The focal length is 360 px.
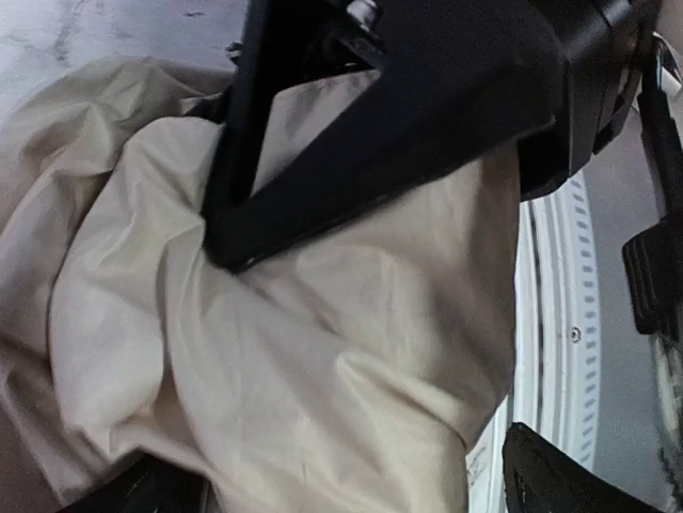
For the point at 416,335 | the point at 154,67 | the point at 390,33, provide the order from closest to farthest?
the point at 390,33
the point at 416,335
the point at 154,67

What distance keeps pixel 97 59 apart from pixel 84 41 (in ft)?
0.04

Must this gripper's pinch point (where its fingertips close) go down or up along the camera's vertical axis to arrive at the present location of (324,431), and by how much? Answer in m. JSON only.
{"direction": "up", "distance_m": 0.023}

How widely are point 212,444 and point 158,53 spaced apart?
0.14m

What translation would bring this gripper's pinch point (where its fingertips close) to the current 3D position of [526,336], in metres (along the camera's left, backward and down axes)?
(-0.097, -0.085, -0.013)

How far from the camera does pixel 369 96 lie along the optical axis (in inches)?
1.81

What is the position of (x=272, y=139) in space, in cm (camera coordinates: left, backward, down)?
(1.6, -7.1, -2.6)

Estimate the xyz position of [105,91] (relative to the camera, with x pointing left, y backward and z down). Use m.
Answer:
(0.082, -0.093, -0.058)

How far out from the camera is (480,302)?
0.209ft

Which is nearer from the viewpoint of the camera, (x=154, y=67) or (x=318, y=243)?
(x=318, y=243)

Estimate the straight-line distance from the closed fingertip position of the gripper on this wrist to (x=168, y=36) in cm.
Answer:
16.3

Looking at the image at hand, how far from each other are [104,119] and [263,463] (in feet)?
0.35

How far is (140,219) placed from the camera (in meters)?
0.07

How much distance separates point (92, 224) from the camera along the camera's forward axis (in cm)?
7.0

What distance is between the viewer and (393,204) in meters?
0.06

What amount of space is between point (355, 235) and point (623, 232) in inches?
12.80

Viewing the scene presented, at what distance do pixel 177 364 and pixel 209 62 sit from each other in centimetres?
11.5

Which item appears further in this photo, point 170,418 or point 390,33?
point 170,418

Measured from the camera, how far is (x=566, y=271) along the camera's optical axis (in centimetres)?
20.5

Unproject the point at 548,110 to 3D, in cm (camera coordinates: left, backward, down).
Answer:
(-2.6, -3.9, -2.0)

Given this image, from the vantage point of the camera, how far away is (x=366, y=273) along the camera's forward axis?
0.210 ft

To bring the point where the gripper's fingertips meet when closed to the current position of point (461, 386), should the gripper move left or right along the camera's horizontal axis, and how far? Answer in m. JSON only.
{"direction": "right", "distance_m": 0.020}

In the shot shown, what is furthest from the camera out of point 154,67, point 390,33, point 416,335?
point 154,67

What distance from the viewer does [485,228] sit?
64 millimetres

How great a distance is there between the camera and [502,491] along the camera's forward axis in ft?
0.51

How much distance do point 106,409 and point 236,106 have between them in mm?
71
